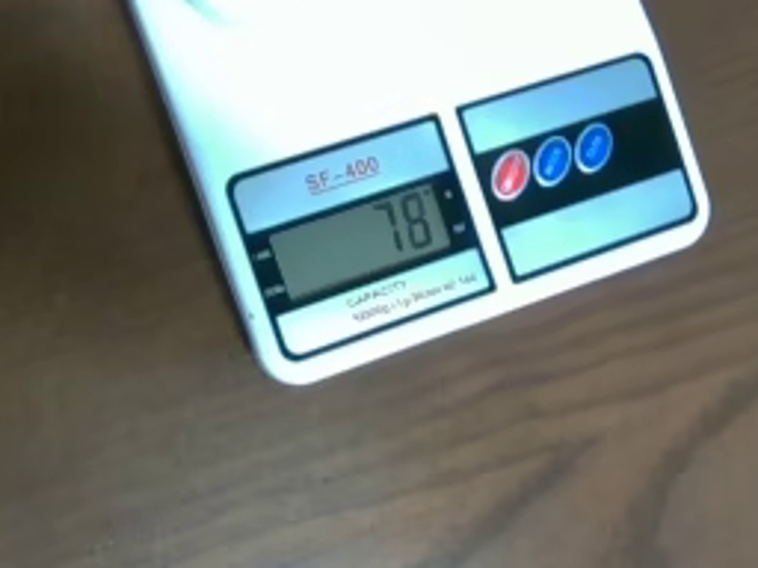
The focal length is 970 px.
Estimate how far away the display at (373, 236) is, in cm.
28.7
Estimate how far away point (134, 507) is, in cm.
27.3
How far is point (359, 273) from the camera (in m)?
0.276
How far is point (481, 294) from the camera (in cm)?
28.3
